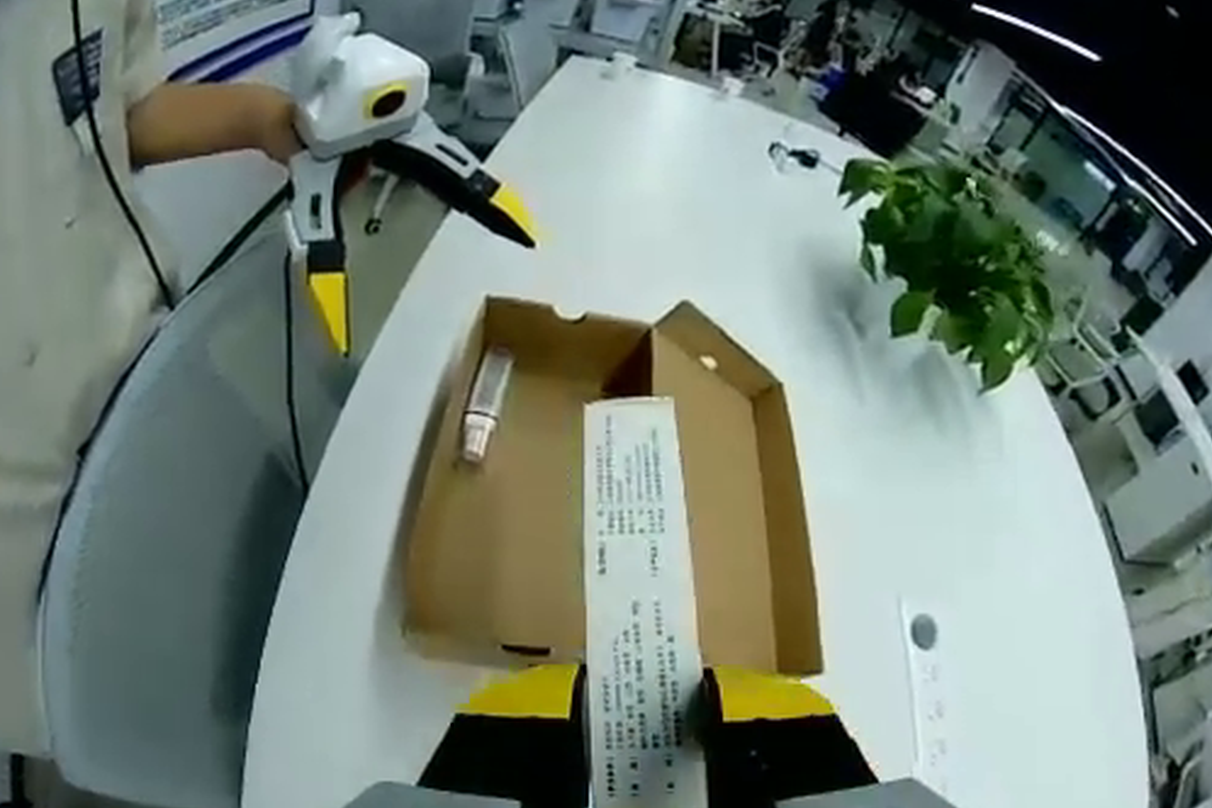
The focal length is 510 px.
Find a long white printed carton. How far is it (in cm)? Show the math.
Location: (643, 597)
Edge pixels: (588, 612), (695, 610)
Size in pixels = sqrt((695 - 588)^2 + (612 - 610)^2) = 107 px
True size ≈ 2.6 cm
Depth = focal length * true size / size in pixels = 510 * 2.6 / 107 = 12.4 cm
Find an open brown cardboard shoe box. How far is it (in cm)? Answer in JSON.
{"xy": [529, 524], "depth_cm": 40.9}
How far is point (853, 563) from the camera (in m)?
0.48
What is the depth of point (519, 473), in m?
0.43
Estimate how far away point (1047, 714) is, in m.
0.42
